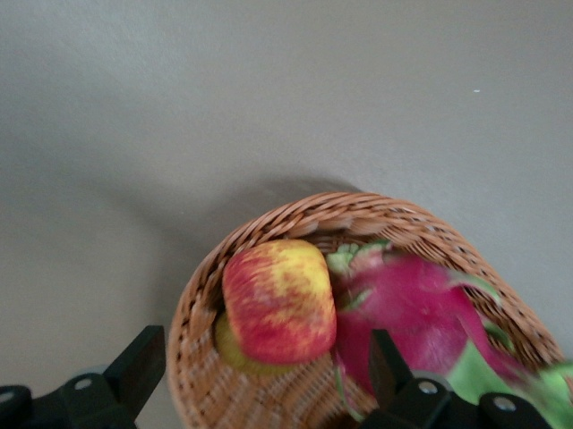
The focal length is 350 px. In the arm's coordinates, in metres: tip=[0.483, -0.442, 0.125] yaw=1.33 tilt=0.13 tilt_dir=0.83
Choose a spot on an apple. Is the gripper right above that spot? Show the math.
Apple: pixel (279, 299)
Going straight down, the gripper lands at: (266, 339)
Error right in the picture ≈ 0.007 m
Error up in the picture ≈ 0.020 m
Picture right, in the arm's axes = (cos(yaw), sin(yaw)) = (cos(1.33), sin(1.33)) = (0.238, 0.971)
Picture up, in the arm's axes = (-sin(yaw), cos(yaw)) = (-0.971, 0.238)
Move = error right * picture right + error up * picture up = 0.007 * (0.238, 0.971) + 0.020 * (-0.971, 0.238) = (-0.018, 0.012) m
Target = tip + move = (0.483, -0.442) + (-0.018, 0.012) = (0.465, -0.430) m
Distance to move = sqrt((-0.018)^2 + 0.012^2) = 0.022 m
Lined up (within 0.02 m)? 0.022 >= 0.02, so no
